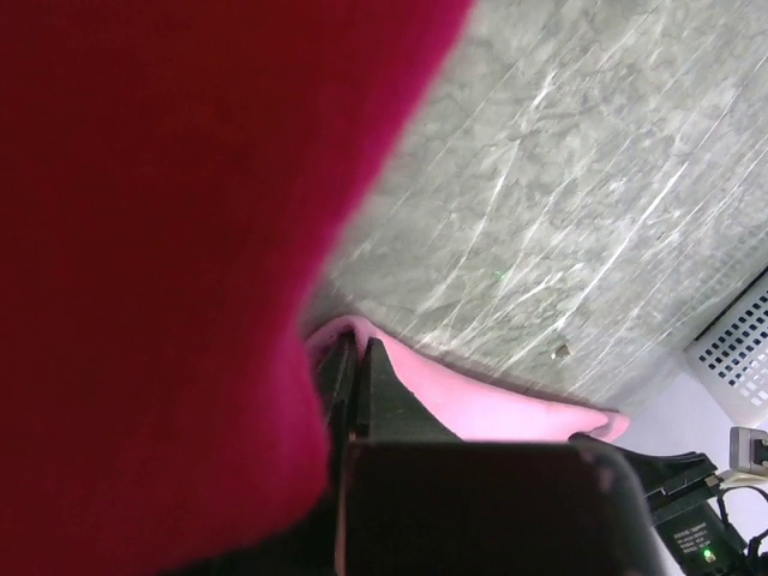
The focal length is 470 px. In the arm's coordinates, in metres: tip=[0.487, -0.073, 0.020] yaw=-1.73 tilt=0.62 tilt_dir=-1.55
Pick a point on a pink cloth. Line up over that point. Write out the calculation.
Pink cloth: pixel (478, 411)
Going straight down, the gripper lands at: (353, 335)
Error right in the picture ≈ 0.074 m
Error up in the picture ≈ -0.112 m
Picture right, in the arm's axes = (cos(yaw), sin(yaw)) = (cos(-1.73), sin(-1.73)) = (-0.159, -0.987)
Picture up, in the arm's axes = (-sin(yaw), cos(yaw)) = (0.987, -0.159)
Move = error right × picture right + error up × picture up = 0.074 × (-0.159, -0.987) + (-0.112) × (0.987, -0.159) = (-0.122, -0.055) m
Goal = tip + move = (0.487, -0.073) + (-0.122, -0.055) = (0.365, -0.128) m
Length of the move = √((-0.122)² + (-0.055)²) = 0.134 m
Lined up to begin with (within 0.02 m)? 0.134 ≥ 0.02, so no
